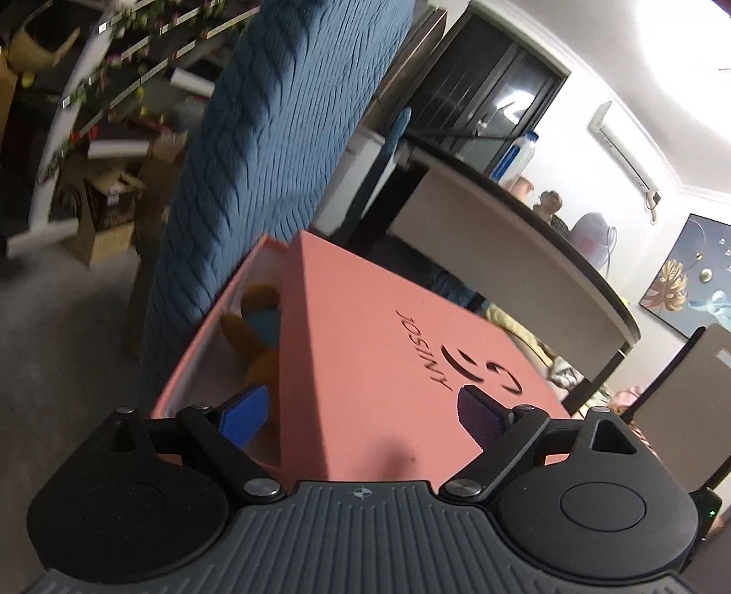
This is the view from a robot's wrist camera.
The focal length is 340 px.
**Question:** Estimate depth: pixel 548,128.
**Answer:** 196.3cm

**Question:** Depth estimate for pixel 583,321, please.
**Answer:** 66.7cm

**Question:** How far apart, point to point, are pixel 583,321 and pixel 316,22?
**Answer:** 77.1cm

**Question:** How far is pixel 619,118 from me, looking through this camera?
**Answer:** 170.7cm

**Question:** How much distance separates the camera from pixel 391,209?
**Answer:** 63.1cm

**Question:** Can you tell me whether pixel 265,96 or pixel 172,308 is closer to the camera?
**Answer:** pixel 265,96

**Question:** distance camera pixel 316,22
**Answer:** 13.6cm

